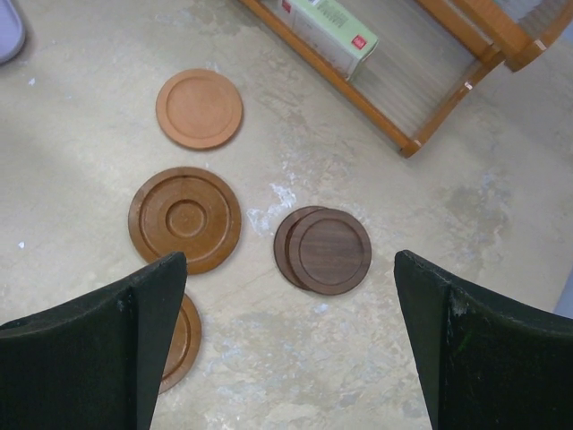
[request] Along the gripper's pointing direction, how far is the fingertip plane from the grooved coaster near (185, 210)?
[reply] Close to 14.9 cm.
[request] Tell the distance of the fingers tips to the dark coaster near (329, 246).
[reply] The fingertips are 22.3 cm from the dark coaster near (329, 246).
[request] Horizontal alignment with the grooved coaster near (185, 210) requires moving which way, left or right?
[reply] Left, no doubt.
